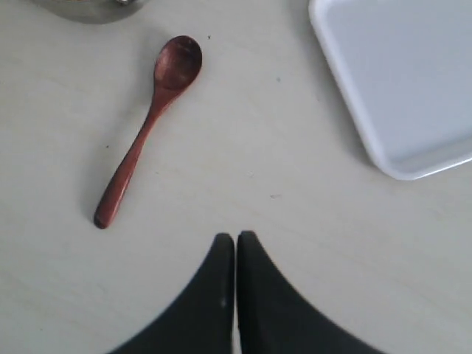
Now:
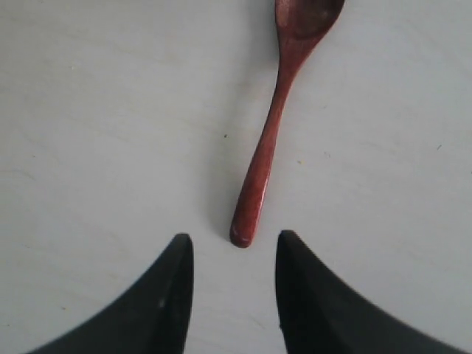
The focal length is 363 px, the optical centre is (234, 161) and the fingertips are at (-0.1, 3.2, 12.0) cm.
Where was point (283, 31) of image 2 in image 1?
[158, 82]
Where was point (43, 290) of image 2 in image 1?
out of view
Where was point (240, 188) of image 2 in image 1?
[107, 184]
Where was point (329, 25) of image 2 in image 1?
[188, 84]
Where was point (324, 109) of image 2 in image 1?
[180, 139]
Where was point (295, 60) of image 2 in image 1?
[163, 102]
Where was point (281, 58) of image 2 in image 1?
[153, 99]
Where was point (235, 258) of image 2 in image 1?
[94, 236]
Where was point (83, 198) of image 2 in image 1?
out of view
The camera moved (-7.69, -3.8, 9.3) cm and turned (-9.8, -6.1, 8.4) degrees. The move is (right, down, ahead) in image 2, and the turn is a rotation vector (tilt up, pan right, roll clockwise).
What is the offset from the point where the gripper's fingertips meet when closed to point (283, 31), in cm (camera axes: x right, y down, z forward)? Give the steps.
Same point in image 1: (158, 82)
Lens distortion: small
Without the rotation = (158, 82) rotated by (9.8, 6.1, -8.4) degrees = (179, 26)
Parallax in x = 179 - 283 = -104 px
Pixels from centre = 179 - 234 = -55 px
Depth = (focal length * move right - pixels from centre * move ahead) / parallax = (363 * (-7.69) - (-55) * 9.3) / (-104) = (-2791.47 - (-511.5)) / (-104) = -2279.97 / (-104) = 21.9 cm
Right of the camera = (x - centre x) * depth / focal length = (283 - 234) * 21.9 / 363 = 3.0 cm
Down from the camera = (y - centre y) * depth / focal length = (31 - 161) * 21.9 / 363 = -7.8 cm
From the fingertips = (right, down, depth) - fingertips = (3.0, -7.8, 21.9) - (-0.1, 3.2, 12.0) = (3.1, -11.0, 9.9) cm
Is that point where the fingertips would close? no
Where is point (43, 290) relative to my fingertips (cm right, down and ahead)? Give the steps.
Same point in image 1: out of view, so can't triangulate
Estimated depth ~ 23.6 cm
Right of the camera = (x - centre x) * depth / focal length = (43 - 234) * 23.6 / 363 = -12.4 cm
Down from the camera = (y - centre y) * depth / focal length = (290 - 161) * 23.6 / 363 = 8.4 cm
From the fingertips = (right, down, depth) - fingertips = (-12.4, 8.4, 23.6) - (-0.1, 3.2, 12.0) = (-12.3, 5.2, 11.6) cm
Is that point where the fingertips would close? no
